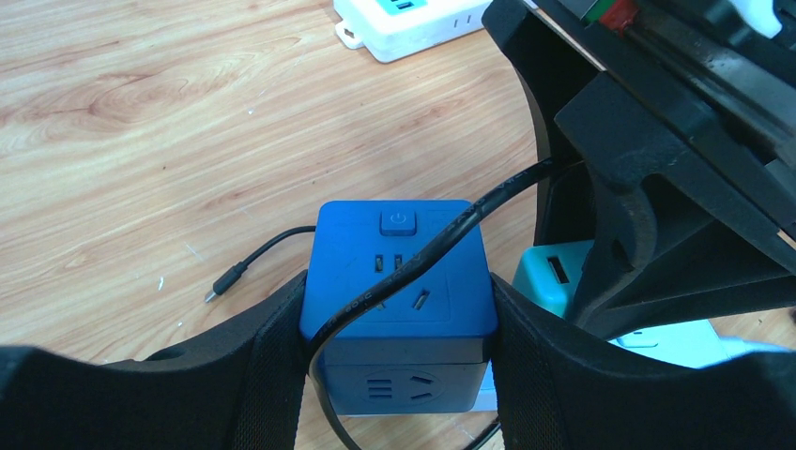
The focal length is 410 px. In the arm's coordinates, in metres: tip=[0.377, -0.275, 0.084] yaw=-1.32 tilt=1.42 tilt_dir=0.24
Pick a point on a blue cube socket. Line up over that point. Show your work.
Blue cube socket: at (405, 360)
Spot straight below the gripper: (403, 279)
Error right in the picture: about 0.001 m
Error up in the picture: about -0.032 m
Picture right, in the arm's axes = (cos(yaw), sin(yaw)) = (cos(-1.32), sin(-1.32)) = (0.248, -0.969)
Picture up, in the arm's axes = (-sin(yaw), cos(yaw)) = (0.969, 0.248)
Move = error right * picture right + error up * picture up = 0.001 * (0.248, -0.969) + (-0.032) * (0.969, 0.248) = (-0.031, -0.009) m
Target = tip + move = (0.377, -0.275) + (-0.031, -0.009) = (0.346, -0.284) m
Distance to move = sqrt((-0.031)^2 + (-0.009)^2) = 0.032 m
Lined up before moving (within 0.02 m)? 0.032 >= 0.02, so no
